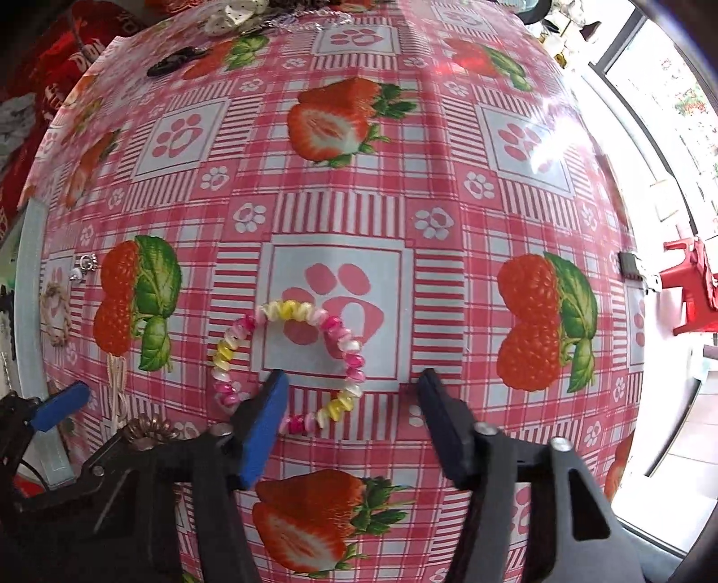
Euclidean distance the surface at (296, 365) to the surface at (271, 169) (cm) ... 10.8
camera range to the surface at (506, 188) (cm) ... 13.6
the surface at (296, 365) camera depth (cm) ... 12.5
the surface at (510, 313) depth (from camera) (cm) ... 12.7
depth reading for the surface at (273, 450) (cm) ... 12.0
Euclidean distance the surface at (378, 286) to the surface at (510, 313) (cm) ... 7.1
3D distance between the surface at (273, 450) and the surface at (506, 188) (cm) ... 19.4
